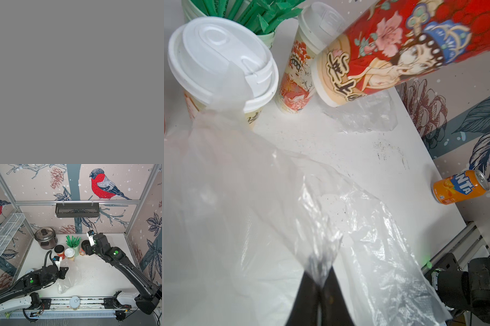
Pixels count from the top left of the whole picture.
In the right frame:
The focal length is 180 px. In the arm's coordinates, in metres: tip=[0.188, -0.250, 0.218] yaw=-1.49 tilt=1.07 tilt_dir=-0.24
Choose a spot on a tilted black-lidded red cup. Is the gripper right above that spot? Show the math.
Tilted black-lidded red cup: at (383, 56)
Going straight down, the gripper lands at: (243, 267)
Gap right in the image ≈ 0.043 m
Gap up in the image ≈ 0.145 m
Image right, in the arm's axes = (cos(yaw), sin(yaw)) = (cos(-1.49), sin(-1.49)) = (0.081, -0.997)
Image up, in the arm's axes = (-sin(yaw), cos(yaw)) = (0.997, 0.081)
Move = gap right × image right + gap up × image up = 0.043 × (0.081, -0.997) + 0.145 × (0.997, 0.081) = (0.148, -0.031) m
Goal = tip + move = (0.188, -0.250) + (0.148, -0.031) = (0.336, -0.281) m
Length of the move = √(0.148² + (-0.031)²) = 0.151 m
Lined up (within 0.02 m)? 0.151 ≥ 0.02, so no
